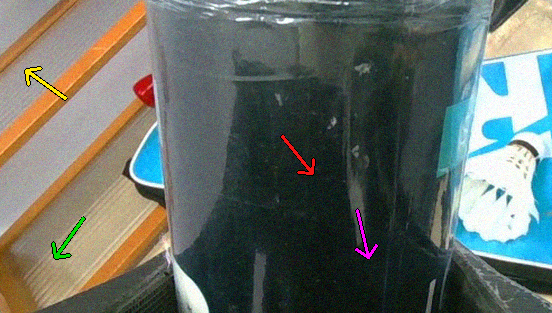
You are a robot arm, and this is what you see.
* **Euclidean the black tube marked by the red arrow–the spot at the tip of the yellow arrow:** 52.5 cm.
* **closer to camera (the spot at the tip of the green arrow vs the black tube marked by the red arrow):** The black tube marked by the red arrow.
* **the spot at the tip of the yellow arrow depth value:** 53.1 cm.
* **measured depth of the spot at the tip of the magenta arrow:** 8.7 cm.
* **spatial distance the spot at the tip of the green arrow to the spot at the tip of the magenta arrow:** 55.8 cm.
